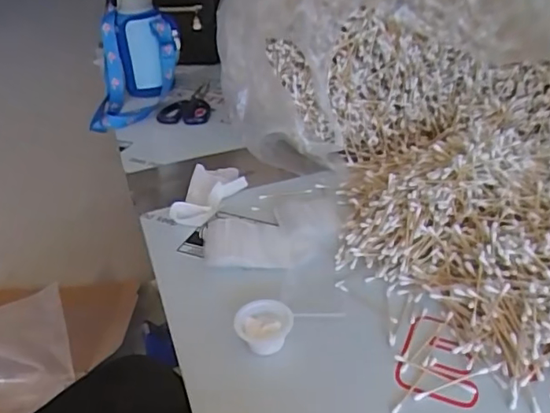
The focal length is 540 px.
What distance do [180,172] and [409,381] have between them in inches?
18.83

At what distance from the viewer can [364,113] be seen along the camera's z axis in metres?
0.730

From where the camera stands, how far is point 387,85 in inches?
29.39

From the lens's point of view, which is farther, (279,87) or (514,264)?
(279,87)

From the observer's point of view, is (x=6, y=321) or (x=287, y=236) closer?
(x=287, y=236)

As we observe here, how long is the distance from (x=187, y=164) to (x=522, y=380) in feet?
1.762

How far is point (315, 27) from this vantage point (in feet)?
2.325

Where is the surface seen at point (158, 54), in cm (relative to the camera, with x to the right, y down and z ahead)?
(-21.4, -27.8, 98.4)

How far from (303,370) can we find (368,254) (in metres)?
0.162

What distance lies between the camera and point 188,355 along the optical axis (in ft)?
1.683

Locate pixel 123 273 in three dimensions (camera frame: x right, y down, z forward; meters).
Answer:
(-0.352, 0.156, 1.241)

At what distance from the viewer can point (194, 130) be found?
91.1 centimetres

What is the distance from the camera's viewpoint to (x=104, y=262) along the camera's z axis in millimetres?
1264

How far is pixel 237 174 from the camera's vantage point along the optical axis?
74.5cm

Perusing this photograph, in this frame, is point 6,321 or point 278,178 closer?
point 278,178

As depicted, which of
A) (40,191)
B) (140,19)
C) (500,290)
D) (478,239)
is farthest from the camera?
(40,191)

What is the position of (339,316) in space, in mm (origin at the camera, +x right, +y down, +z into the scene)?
(65, 110, 537)

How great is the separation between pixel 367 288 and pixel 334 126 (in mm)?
260

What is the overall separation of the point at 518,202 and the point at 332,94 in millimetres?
276

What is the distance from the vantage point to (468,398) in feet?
1.480

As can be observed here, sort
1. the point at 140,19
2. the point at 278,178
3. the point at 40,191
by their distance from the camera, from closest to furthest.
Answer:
1. the point at 278,178
2. the point at 140,19
3. the point at 40,191

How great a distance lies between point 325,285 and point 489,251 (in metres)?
0.168

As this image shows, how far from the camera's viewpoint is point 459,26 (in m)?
0.724
